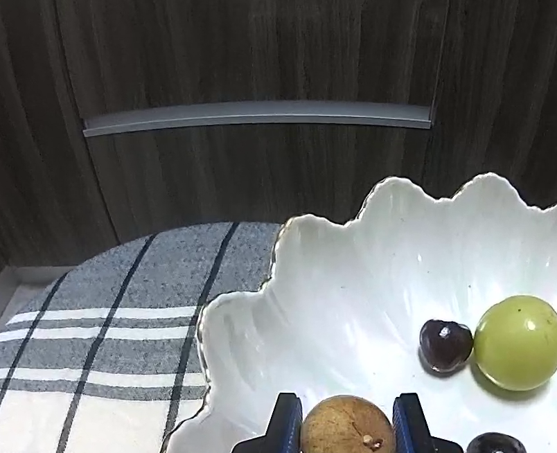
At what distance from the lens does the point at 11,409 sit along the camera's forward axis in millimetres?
207

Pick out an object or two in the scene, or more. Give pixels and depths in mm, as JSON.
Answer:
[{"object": "white bowl", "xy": [323, 270], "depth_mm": 209}, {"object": "brown longan", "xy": [347, 440], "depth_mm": 95}, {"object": "checked cloth", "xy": [73, 352], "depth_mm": 240}]

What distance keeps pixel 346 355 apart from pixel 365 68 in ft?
1.640

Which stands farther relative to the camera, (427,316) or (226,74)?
(226,74)

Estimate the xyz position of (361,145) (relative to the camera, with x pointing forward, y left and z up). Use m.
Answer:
(0.664, -0.128, 0.132)

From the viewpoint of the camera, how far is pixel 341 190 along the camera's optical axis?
724 mm

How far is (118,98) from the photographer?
66.2 centimetres

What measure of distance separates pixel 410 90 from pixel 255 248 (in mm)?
430

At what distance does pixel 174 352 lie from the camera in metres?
0.237

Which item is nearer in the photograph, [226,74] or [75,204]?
[226,74]

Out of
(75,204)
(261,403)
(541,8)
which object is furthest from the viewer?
(75,204)

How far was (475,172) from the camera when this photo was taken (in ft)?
2.179

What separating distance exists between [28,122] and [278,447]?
2.659 feet

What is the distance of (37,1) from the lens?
1.796 feet

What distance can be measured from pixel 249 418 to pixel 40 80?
0.718 metres

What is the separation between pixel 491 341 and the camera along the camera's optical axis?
0.177 metres

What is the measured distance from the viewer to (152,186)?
0.763 m

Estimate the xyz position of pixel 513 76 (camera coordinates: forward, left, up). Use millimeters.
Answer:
(551, -341, 244)
